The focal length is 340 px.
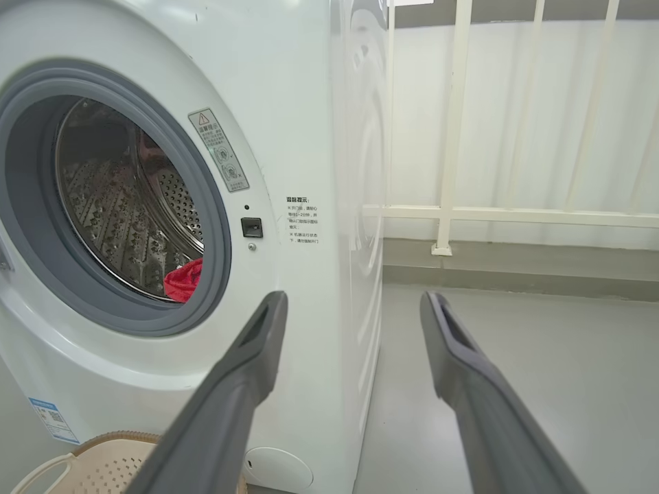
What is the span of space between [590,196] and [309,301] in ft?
3.551

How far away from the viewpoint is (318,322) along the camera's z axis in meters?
0.365

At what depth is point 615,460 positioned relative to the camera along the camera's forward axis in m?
0.522

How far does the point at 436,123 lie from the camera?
1.027 meters

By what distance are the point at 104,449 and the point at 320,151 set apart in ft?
1.799

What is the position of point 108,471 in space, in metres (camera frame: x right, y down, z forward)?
(-0.337, 0.343, 0.507)

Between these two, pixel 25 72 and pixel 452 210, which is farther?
pixel 452 210

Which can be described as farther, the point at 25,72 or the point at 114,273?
the point at 114,273

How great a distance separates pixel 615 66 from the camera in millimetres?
856

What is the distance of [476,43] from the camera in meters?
0.930

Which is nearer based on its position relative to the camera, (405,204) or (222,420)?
(222,420)

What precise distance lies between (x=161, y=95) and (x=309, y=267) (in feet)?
0.723

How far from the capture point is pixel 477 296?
1014 mm

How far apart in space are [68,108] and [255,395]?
53.4cm

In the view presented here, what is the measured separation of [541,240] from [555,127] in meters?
0.382

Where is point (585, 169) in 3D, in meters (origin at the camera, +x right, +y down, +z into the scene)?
(0.784, -0.237, 0.980)

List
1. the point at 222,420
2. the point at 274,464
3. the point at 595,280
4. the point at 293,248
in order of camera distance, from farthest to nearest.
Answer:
the point at 595,280
the point at 274,464
the point at 293,248
the point at 222,420

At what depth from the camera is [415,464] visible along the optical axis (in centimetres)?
56.0

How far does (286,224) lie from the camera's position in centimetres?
32.8

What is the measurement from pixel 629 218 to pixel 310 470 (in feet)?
3.711

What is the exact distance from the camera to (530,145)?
3.273 feet

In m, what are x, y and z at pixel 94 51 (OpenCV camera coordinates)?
(-0.226, -0.188, 0.319)

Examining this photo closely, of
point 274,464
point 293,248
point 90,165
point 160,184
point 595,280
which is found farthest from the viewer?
point 595,280
